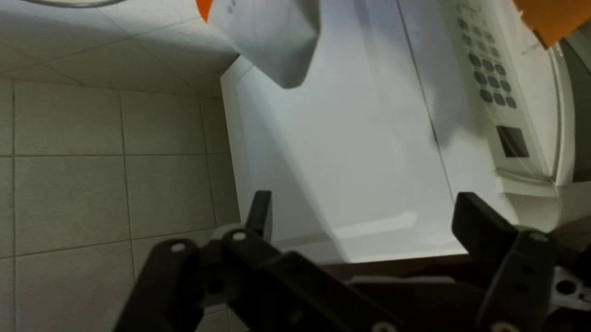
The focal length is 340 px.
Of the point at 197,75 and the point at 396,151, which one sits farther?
the point at 197,75

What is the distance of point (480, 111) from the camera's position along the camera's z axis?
0.193 meters

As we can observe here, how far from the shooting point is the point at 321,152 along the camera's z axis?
0.291m

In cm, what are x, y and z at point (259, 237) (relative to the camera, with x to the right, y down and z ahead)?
(-1.3, 2.4, 11.6)

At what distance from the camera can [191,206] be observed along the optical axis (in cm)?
47.4

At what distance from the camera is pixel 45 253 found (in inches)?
14.61

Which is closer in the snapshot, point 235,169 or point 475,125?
point 475,125

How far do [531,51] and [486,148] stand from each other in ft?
0.350

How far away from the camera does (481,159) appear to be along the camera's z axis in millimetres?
187

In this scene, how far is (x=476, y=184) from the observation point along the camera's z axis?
0.617ft

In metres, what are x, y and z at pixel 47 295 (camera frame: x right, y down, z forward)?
(-0.265, 0.137, 0.361)

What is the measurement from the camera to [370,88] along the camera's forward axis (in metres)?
0.249

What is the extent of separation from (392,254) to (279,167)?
0.491 feet

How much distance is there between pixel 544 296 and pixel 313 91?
24.6cm

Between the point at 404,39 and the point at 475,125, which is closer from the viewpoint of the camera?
the point at 475,125

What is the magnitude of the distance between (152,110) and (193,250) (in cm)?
43.2

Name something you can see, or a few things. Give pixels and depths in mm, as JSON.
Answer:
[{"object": "microwave", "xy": [351, 151], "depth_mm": 262}]

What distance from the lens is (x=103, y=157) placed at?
432mm
